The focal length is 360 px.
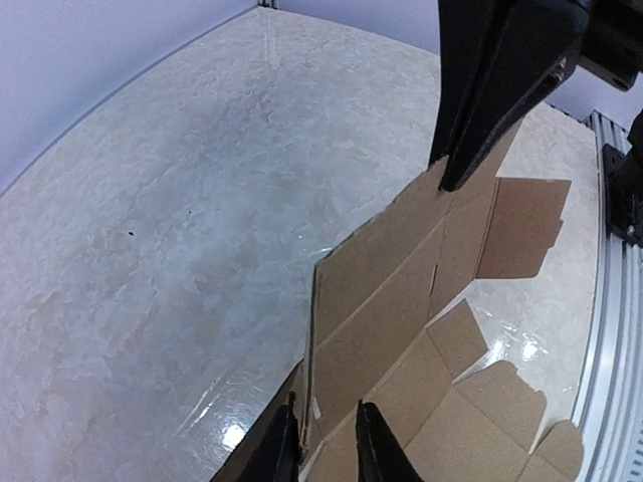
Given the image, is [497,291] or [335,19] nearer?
[497,291]

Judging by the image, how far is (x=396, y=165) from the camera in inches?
15.20

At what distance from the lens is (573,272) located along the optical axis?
319mm

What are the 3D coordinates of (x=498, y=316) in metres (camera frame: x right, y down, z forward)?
(0.160, 0.068, 0.292)

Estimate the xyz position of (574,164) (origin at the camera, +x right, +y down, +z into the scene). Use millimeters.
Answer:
(363, -112, 415)

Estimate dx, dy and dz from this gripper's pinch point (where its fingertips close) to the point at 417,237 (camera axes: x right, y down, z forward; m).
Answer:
(0.033, -0.052, 0.032)

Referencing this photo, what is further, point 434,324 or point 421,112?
point 421,112

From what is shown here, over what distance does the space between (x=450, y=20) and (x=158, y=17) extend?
60.1cm

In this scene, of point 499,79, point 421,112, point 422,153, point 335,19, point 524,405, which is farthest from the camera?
point 335,19

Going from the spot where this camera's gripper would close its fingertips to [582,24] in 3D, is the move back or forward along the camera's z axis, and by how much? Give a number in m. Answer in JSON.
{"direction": "back", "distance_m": 0.031}

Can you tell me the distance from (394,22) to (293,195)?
474 millimetres

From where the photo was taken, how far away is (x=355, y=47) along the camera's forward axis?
0.536 metres

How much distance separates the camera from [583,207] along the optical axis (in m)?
0.371

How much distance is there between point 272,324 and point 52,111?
1.521 feet

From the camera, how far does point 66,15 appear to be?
33.6cm

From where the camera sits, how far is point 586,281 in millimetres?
313

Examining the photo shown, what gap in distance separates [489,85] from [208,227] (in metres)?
0.291

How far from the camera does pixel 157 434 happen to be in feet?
0.751

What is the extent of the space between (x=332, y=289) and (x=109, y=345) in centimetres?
27.0

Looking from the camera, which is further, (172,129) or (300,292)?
(172,129)

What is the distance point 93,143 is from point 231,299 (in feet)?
1.025

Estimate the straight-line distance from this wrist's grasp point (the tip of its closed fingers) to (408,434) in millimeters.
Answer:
175

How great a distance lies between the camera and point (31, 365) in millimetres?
243

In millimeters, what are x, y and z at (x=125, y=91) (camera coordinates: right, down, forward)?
(-309, -234, 462)

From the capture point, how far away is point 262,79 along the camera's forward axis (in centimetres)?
47.1

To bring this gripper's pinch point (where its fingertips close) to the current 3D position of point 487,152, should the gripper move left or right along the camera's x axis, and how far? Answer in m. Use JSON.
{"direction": "right", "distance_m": 0.056}

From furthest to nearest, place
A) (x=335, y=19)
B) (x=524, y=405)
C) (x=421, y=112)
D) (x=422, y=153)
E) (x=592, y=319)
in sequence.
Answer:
1. (x=335, y=19)
2. (x=421, y=112)
3. (x=422, y=153)
4. (x=592, y=319)
5. (x=524, y=405)
